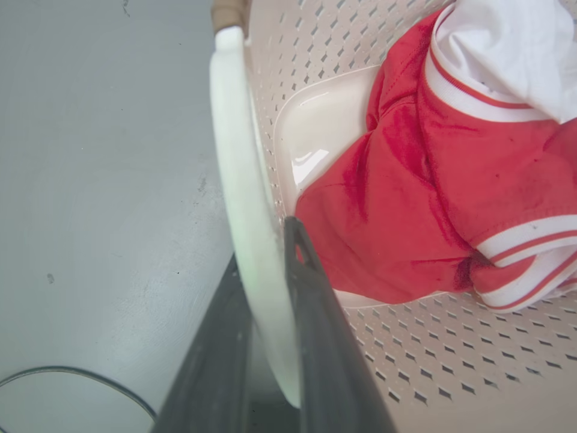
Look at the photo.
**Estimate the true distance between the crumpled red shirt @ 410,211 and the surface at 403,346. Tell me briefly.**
roughly 10.0 cm

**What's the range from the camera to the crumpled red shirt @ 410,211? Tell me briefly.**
About 23.0 cm from the camera.

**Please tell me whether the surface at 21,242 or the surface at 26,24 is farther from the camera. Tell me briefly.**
The surface at 26,24, by depth.

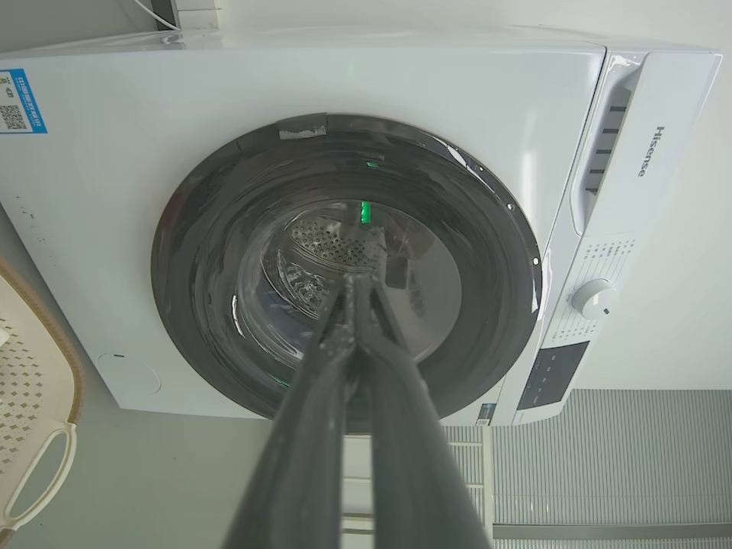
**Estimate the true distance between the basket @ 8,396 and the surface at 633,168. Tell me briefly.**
roughly 81.2 cm

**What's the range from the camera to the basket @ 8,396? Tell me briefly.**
About 45.4 cm from the camera.

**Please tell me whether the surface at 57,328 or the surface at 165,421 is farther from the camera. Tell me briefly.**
The surface at 165,421, by depth.

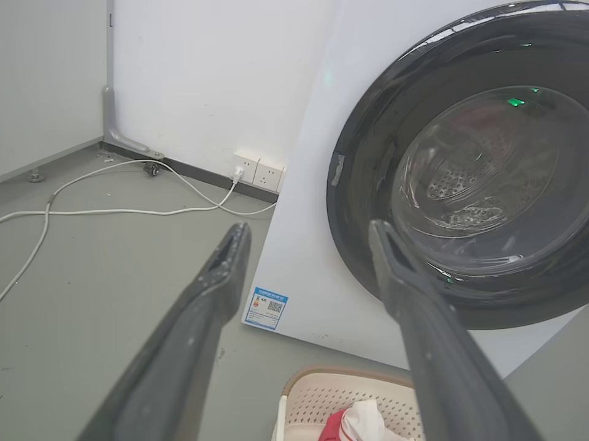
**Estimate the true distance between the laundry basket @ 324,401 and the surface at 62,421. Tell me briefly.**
roughly 42.8 cm

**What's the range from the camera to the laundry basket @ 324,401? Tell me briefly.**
About 53.4 cm from the camera.

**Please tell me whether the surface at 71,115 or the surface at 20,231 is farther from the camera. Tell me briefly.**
The surface at 71,115, by depth.

